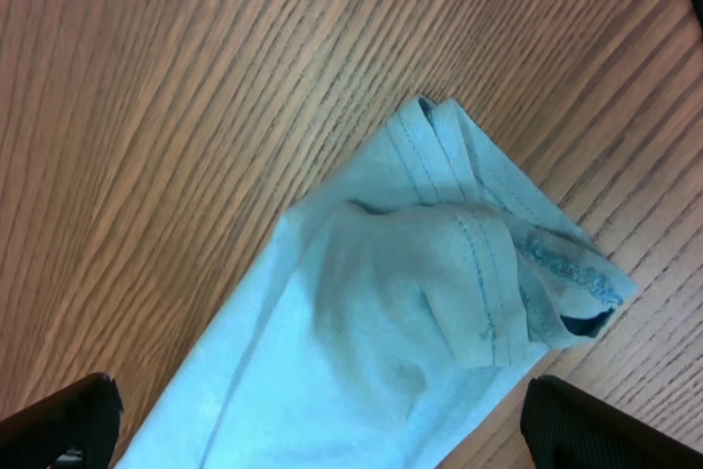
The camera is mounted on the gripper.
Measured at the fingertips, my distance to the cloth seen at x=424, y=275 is 77 mm.
